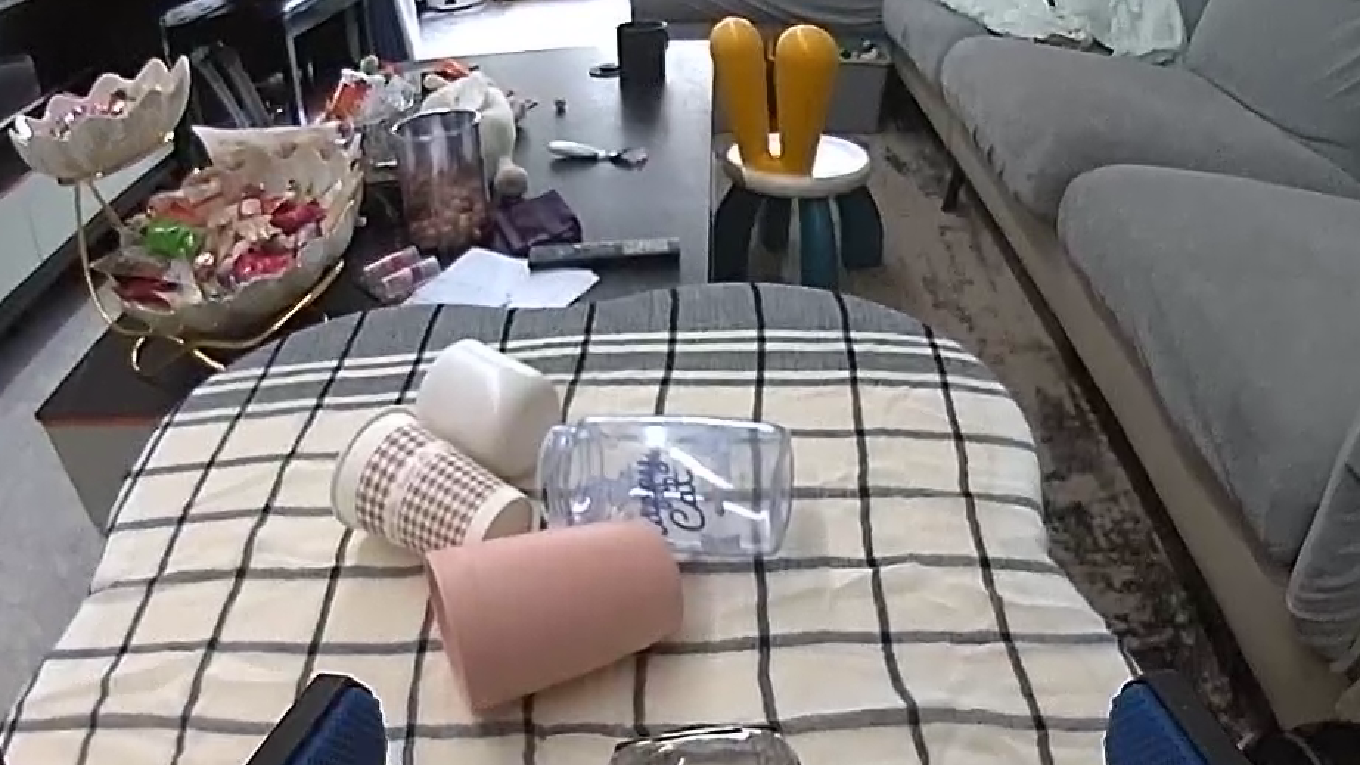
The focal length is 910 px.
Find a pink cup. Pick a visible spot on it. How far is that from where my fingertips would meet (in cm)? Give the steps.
Where the fingertips would meet: at (752, 677), depth ≈ 12.9 cm
Pink cup: at (547, 608), depth ≈ 36.8 cm
Ahead = object depth - fingertip depth = 36.8 - 12.9 = 23.9 cm
Right of the fingertips ≈ -8.3 cm
Down from the fingertips ≈ 3.9 cm
Total distance = √(ahead² + right² + down²) = √(23.9² + (-8.3)² + 3.9²) = 25.6 cm
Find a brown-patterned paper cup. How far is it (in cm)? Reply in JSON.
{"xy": [400, 481], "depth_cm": 43.0}
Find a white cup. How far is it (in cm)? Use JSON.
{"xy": [481, 401], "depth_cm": 48.5}
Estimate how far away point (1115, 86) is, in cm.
145.0
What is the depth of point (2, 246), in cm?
140.4
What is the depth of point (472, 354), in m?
0.501
